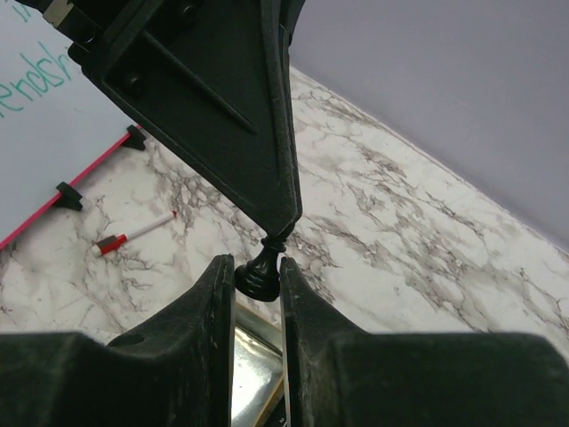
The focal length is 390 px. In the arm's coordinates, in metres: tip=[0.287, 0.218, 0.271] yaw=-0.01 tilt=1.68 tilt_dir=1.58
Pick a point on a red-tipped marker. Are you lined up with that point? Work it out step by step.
Red-tipped marker: at (114, 240)
Where the gripper would land if lowered straight down: (258, 264)
Error right in the picture: about -0.163 m
Error up in the picture: about 0.219 m
Picture right, in the arm's axes = (cos(yaw), sin(yaw)) = (cos(-0.01), sin(-0.01)) = (1.000, -0.010)
Picture up, in the arm's axes = (-sin(yaw), cos(yaw)) = (0.010, 1.000)
Move = error right * picture right + error up * picture up = -0.163 * (1.000, -0.010) + 0.219 * (0.010, 1.000) = (-0.161, 0.221) m
Target = tip + move = (0.287, 0.218) + (-0.161, 0.221) = (0.126, 0.439) m
Distance to move = sqrt((-0.161)^2 + 0.221^2) = 0.273 m
Lined up (within 0.02 m)? 0.273 >= 0.02, so no
